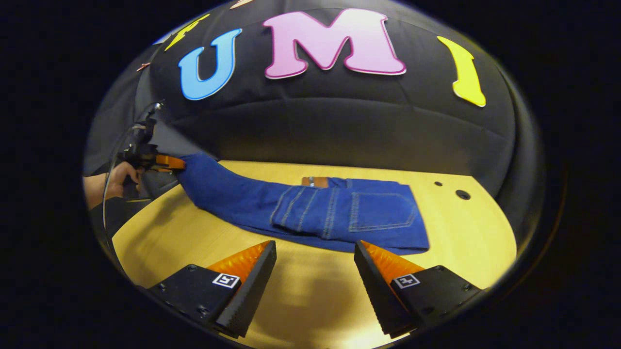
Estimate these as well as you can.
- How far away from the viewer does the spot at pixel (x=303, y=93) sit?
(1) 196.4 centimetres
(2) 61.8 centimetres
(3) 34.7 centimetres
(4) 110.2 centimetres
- 3
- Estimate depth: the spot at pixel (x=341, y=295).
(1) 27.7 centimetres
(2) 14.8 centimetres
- 2
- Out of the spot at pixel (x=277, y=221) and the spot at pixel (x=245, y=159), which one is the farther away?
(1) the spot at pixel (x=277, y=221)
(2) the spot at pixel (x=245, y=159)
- 2
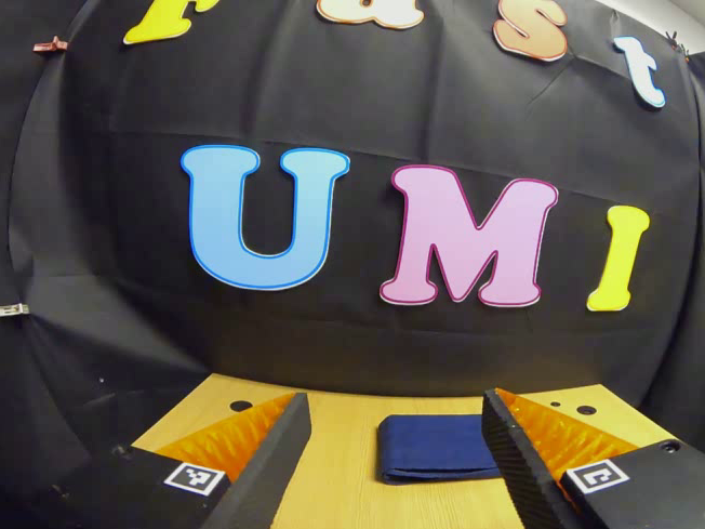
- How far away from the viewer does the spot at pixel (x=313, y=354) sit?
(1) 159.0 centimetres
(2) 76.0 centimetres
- 2
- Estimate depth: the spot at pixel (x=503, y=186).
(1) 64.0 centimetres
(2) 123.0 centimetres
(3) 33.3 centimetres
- 1
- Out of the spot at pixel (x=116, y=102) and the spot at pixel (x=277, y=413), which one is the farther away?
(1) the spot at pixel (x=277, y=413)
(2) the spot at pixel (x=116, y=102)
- 2
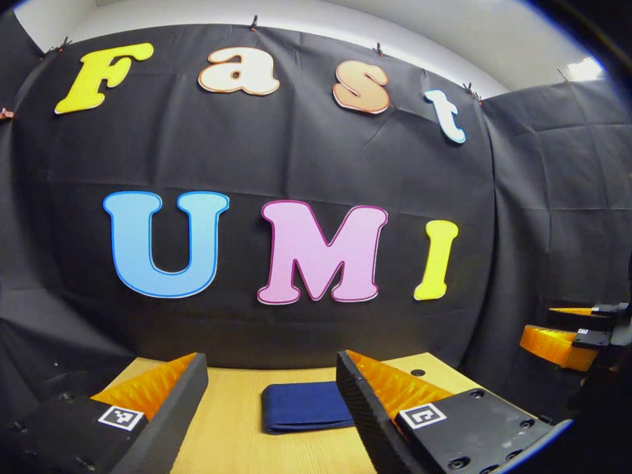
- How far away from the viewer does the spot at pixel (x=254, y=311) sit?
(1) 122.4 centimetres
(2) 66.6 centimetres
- 2
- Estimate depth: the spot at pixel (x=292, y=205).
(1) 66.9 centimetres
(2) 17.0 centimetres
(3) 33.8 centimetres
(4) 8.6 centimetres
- 1
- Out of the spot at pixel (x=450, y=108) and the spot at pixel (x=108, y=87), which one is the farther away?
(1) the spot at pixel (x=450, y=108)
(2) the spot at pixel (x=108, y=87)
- 1
